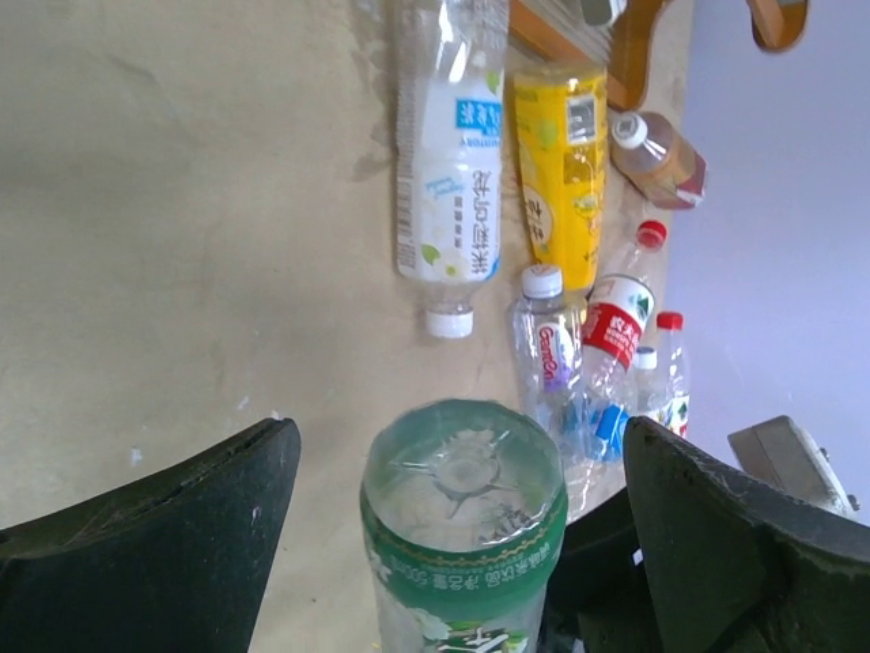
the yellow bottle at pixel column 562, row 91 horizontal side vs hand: Right
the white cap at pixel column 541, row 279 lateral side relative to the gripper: Right
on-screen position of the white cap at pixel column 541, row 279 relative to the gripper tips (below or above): Above
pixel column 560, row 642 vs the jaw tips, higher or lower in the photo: Lower
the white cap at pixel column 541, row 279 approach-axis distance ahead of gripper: 10.3 inches
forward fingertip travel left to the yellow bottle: 12.3 inches
